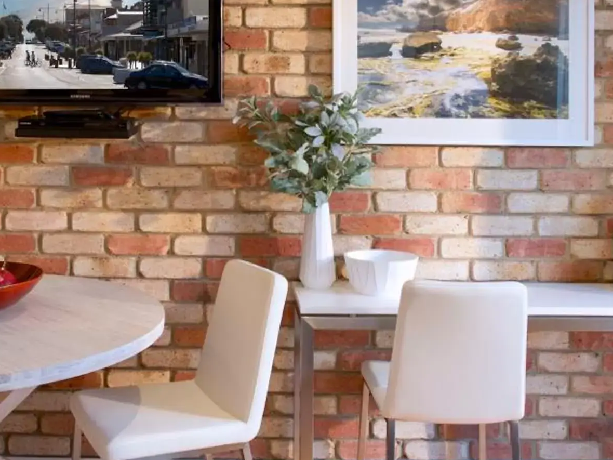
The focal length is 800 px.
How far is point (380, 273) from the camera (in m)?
2.701
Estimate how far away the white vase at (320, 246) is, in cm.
281.2
